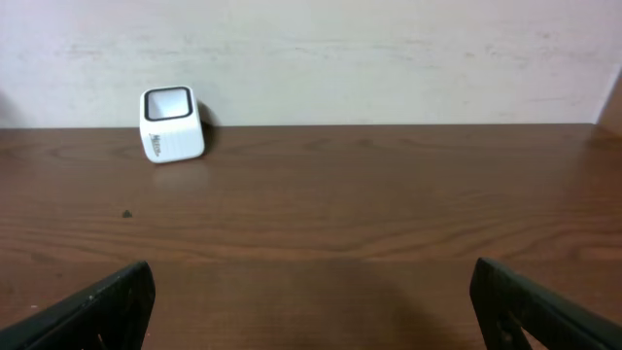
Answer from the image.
Q1. How far is the spot at (102, 100) to the spot at (295, 296)?
[a] 0.553 m [b] 1.093 m [c] 4.274 m [d] 2.162 m
A1. [a] 0.553 m

Q2. How far is the spot at (215, 126) to the spot at (132, 61)?
[a] 0.181 m [b] 0.103 m
A2. [a] 0.181 m

Q3. How far is the spot at (51, 283) to the spot at (307, 38)?
[a] 0.480 m [b] 1.432 m [c] 0.278 m [d] 0.829 m
A3. [a] 0.480 m

Q4. What's the z-distance of the spot at (295, 296) from the camera?
[a] 0.283 m [b] 0.027 m [c] 0.130 m [d] 0.060 m
A4. [a] 0.283 m

Q5. Guess how far the spot at (236, 316) is from the lens.
[a] 0.266 m [b] 0.866 m [c] 0.480 m [d] 0.147 m
A5. [a] 0.266 m

Q6. distance from camera to the spot at (132, 61)?
[a] 0.304 m [b] 0.560 m
A6. [b] 0.560 m

Q7. If I'm looking through this camera, how far away is the spot at (307, 38)?
[a] 2.407 m [b] 1.138 m [c] 0.538 m [d] 0.254 m
A7. [c] 0.538 m

